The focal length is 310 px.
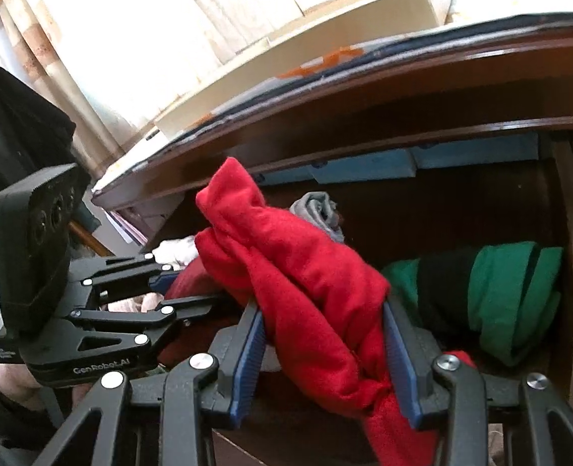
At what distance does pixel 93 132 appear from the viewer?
140.0cm

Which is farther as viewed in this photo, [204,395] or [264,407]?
[264,407]

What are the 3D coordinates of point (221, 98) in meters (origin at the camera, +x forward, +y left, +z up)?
(0.200, 0.047, 0.092)

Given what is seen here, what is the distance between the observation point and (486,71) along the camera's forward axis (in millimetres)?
91

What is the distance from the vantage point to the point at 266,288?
113mm

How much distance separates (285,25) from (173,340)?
78.8 centimetres

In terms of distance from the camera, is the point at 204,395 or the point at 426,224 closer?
the point at 204,395

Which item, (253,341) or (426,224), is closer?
(253,341)

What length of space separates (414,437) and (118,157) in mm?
1774

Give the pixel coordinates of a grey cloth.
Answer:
(318, 207)

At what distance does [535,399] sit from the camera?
5.6cm

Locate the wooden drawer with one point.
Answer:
[298,465]

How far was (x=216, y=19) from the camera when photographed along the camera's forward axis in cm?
72.5

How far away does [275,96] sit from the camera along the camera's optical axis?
160 millimetres

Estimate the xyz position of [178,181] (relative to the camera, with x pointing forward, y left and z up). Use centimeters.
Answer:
(28.2, 10.4, 4.8)

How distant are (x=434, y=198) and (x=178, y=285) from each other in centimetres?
23.9

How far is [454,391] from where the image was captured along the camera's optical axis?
0.219 ft

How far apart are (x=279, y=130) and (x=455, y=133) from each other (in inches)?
3.74

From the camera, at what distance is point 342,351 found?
0.348ft
